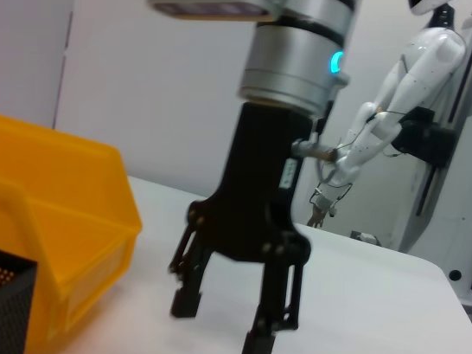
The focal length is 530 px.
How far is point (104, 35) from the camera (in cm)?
78.6
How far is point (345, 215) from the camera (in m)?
2.59
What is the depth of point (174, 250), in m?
0.57
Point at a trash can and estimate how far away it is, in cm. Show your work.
Position in the image: (47, 223)
Endpoints: (54, 131), (54, 352)
Size in pixels = 352 − 131 = 221 px
True size ≈ 17.7 cm
Depth = focal length × true size / size in pixels = 530 × 17.7 / 221 = 42.4 cm
